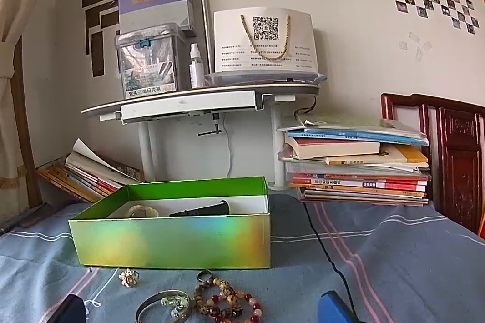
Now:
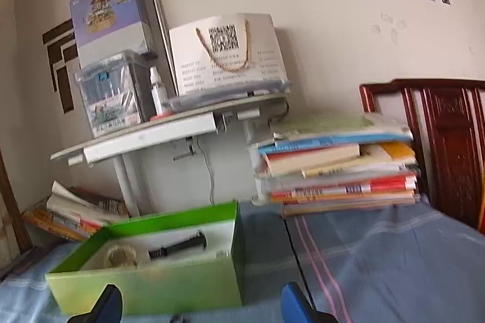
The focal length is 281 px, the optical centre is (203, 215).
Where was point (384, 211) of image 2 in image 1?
[395, 207]
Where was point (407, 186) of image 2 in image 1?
[418, 188]
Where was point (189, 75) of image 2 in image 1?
[228, 56]
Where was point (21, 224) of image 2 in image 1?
[34, 179]
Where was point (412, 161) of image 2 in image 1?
[425, 167]
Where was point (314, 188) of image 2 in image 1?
[334, 177]
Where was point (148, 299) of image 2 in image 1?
[178, 251]
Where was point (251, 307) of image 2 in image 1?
[278, 270]
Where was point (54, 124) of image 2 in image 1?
[82, 86]
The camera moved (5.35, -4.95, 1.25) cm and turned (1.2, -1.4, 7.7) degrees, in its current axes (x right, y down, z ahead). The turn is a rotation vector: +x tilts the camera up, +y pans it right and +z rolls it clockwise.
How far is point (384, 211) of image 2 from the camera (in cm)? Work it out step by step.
Match in image 1: (395, 207)
Lens distortion: too large to triangulate
Estimated depth ≈ 43.0 cm
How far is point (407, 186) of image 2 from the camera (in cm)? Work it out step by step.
Match in image 1: (418, 188)
Lens distortion: too large to triangulate
Estimated depth ≈ 42.7 cm
